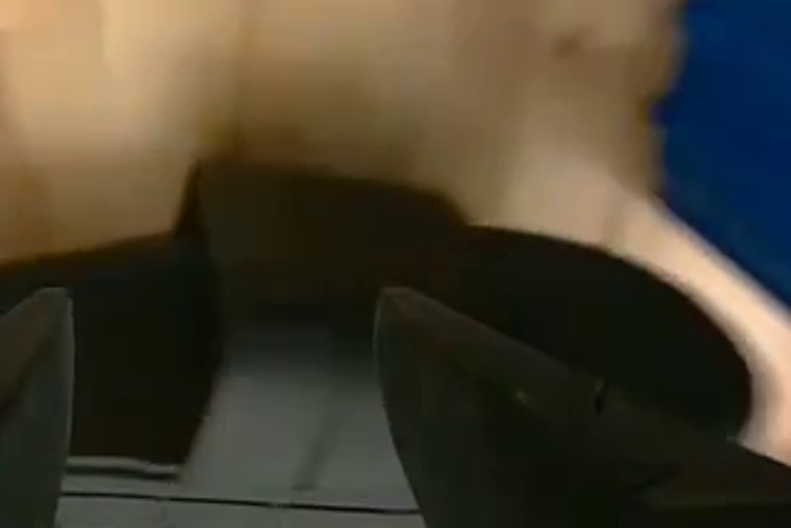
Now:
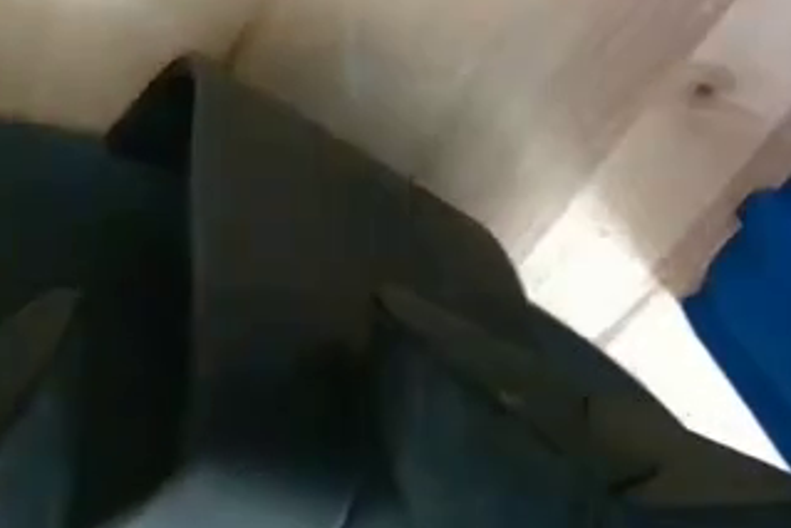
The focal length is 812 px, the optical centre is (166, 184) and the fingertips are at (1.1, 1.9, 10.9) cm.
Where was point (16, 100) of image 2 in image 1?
[108, 230]
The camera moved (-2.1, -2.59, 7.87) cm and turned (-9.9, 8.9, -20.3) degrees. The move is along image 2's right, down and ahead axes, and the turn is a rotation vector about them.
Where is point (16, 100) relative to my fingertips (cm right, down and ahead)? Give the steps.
Same point in image 1: (108, 230)
Lens distortion: small
Corrected for the turn = (108, 230) rotated by (9.9, -8.9, 20.3) degrees = (-8, 45)
Shift in y = 45 - 100 = -55 px
Pixels from centre = 45 - 184 = -139 px
Depth = (focal length * move down - pixels from centre * move ahead) / shift = (812 * (-2.59) - (-139) * 7.87) / (-55) = (-2103.08 - (-1093.93)) / (-55) = -1009.15 / (-55) = 18.3 cm
Right of the camera = (x - centre x) * depth / focal length = (16 - 166) * 18.3 / 812 = -3.4 cm
Down from the camera = (y - centre y) * depth / focal length = (100 - 184) * 18.3 / 812 = -1.9 cm
From the fingertips = (right, down, depth) - fingertips = (-3.4, -1.9, 18.3) - (1.1, 1.9, 10.9) = (-4.5, -3.8, 7.4) cm
If I closed now, would that point be between the fingertips? no
